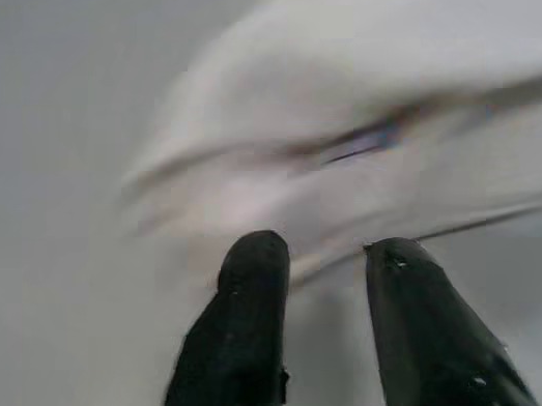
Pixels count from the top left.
From the camera's viewpoint, the farther of the spot at 239,284 and the spot at 516,233 is the spot at 516,233.
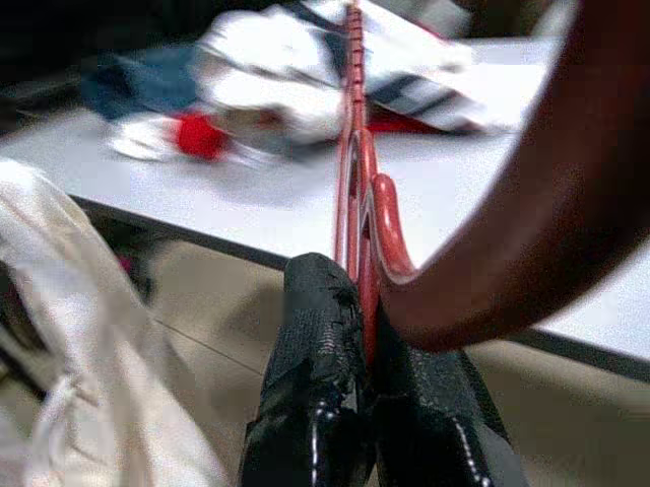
From the camera's viewpoint, the farther of the spot at 606,30 and the spot at 144,394 is the spot at 144,394.
